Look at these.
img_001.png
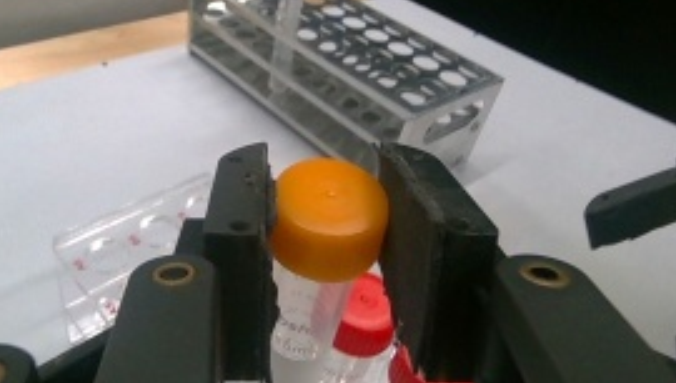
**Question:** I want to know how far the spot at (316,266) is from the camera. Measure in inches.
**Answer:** The depth is 3.9 inches.

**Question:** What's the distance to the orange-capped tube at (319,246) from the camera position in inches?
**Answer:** Roughly 3.8 inches.

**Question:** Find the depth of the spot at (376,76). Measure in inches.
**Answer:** Maybe 14.1 inches.

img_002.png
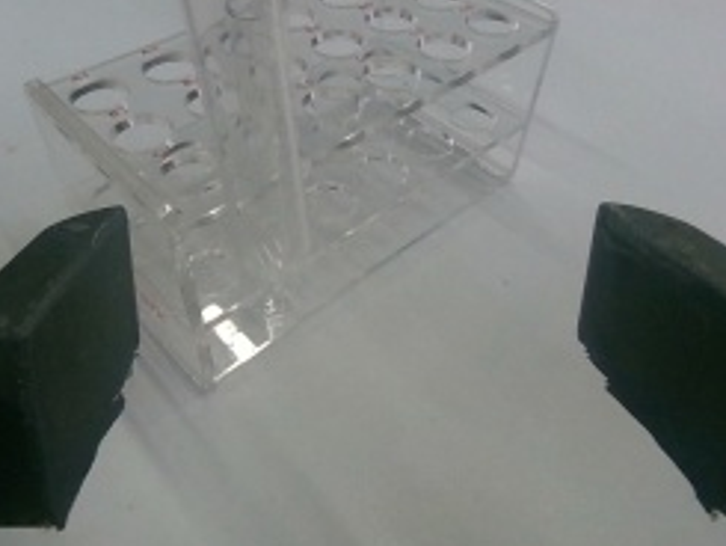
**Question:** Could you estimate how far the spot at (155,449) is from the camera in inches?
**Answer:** The camera is 7.3 inches from the spot at (155,449).

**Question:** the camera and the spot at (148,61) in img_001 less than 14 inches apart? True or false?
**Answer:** False.

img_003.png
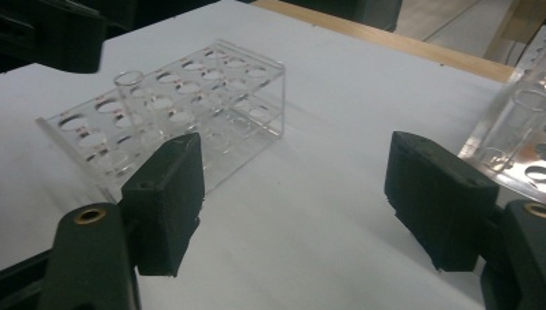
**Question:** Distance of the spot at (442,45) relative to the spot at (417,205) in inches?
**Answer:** About 91.0 inches.

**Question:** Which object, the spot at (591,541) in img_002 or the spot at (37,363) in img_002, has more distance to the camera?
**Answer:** the spot at (591,541) in img_002

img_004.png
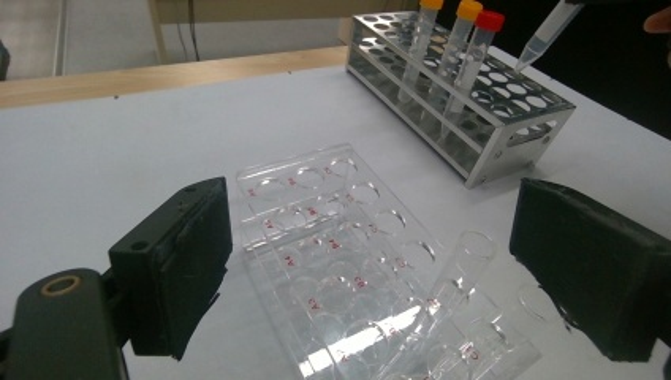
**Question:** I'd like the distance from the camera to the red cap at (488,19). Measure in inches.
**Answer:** It's about 10.8 inches away.

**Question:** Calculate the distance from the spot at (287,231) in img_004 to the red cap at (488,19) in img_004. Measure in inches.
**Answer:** It's about 9.4 inches.

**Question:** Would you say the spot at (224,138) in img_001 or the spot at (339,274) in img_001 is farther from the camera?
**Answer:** The spot at (224,138) in img_001 is more distant.

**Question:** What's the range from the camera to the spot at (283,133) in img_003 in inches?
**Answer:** Estimated at 10.9 inches.

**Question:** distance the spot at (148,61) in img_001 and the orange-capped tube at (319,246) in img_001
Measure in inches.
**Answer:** Best guess: 16.3 inches.

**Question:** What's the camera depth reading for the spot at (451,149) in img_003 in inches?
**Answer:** Estimated at 10.4 inches.

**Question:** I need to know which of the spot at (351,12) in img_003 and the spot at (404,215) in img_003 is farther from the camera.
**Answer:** Probably the spot at (351,12) in img_003.

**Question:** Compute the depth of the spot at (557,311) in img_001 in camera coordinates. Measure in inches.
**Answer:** Looks like 2.7 inches.

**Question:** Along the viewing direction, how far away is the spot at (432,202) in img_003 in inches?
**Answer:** 2.8 inches, roughly.

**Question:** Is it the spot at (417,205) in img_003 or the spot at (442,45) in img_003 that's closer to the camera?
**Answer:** The spot at (417,205) in img_003 is closer.

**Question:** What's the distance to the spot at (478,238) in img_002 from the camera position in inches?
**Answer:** 9.8 inches or so.

